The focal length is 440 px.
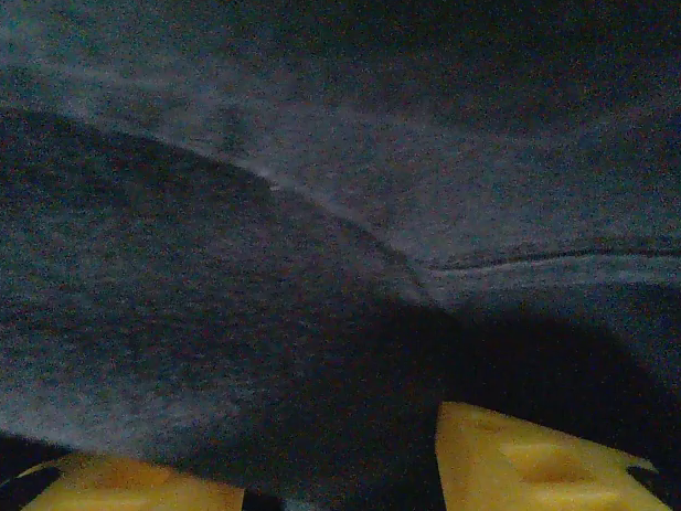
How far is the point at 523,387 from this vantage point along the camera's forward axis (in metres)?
0.102

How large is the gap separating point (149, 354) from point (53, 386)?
1.4cm

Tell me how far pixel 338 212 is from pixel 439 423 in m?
0.050

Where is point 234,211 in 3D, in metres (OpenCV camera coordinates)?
(-0.022, -0.009, 0.091)

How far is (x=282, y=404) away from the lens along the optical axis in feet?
0.258

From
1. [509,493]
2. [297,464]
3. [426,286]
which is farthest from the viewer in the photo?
[426,286]

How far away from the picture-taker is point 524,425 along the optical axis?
77mm

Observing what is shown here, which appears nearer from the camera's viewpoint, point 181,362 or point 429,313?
point 181,362

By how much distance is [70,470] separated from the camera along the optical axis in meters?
0.063

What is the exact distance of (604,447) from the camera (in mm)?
69

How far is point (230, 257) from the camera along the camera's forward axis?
8.7 centimetres

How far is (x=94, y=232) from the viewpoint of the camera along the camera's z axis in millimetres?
78

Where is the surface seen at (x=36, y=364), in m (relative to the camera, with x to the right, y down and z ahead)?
(-0.043, 0.015, 0.061)

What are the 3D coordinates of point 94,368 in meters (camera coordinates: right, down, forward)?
(-0.037, 0.017, 0.065)

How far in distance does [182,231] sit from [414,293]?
0.172 ft

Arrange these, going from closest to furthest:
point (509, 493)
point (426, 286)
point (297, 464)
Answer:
point (509, 493) → point (297, 464) → point (426, 286)

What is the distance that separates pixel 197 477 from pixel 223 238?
44 mm

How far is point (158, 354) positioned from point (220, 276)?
0.019 meters

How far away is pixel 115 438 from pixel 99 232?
3.7cm

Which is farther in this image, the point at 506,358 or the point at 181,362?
the point at 506,358

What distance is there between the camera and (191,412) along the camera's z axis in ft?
0.223

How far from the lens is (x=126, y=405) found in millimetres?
64

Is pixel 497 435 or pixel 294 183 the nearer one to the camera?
pixel 497 435
